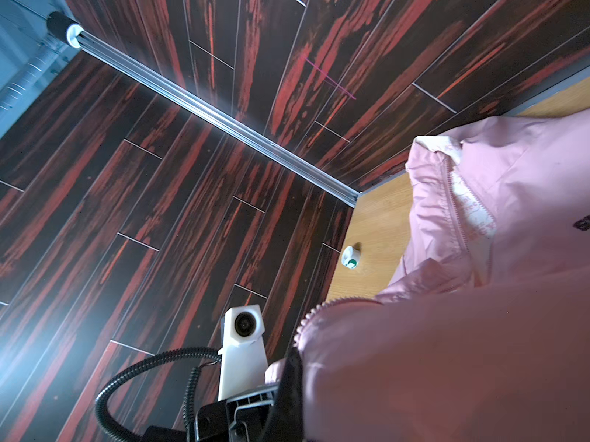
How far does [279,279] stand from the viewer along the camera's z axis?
2.620 feet

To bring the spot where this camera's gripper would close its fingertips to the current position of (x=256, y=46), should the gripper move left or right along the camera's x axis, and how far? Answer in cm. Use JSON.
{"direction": "left", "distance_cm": 8.1}

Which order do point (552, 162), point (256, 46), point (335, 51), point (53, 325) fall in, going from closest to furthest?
point (552, 162), point (335, 51), point (256, 46), point (53, 325)

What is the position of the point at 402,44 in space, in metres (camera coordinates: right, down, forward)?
(0.177, -0.273, 0.401)

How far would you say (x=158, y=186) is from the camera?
73.4 cm

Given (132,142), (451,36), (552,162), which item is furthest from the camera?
(132,142)

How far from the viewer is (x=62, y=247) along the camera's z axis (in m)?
0.640

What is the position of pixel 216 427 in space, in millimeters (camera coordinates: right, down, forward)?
(-58, 144, 186)

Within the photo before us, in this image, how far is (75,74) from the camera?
719 mm

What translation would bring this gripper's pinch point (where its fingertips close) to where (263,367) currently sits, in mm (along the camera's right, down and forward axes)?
(-31, 78, 137)

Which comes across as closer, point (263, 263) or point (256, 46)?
point (256, 46)

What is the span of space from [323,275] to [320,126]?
1.484 ft

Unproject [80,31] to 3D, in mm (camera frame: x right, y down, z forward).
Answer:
(-611, -507, 723)

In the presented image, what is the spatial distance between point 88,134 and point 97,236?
269mm

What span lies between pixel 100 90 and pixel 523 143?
0.991 m

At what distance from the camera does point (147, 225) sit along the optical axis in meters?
0.707

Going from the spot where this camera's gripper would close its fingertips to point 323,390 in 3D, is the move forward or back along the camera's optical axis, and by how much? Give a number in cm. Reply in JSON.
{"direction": "back", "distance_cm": 2.0}

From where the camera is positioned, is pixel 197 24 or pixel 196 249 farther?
pixel 196 249

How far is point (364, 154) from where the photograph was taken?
2.275ft

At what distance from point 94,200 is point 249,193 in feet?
1.360

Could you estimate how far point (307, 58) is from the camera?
19.38 inches

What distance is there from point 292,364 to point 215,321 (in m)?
0.714

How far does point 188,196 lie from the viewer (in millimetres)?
755

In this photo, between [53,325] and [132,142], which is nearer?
[53,325]

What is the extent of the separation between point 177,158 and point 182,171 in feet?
0.137

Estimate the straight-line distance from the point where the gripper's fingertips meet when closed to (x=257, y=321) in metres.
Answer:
0.158

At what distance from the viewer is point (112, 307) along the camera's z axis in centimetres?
65.0
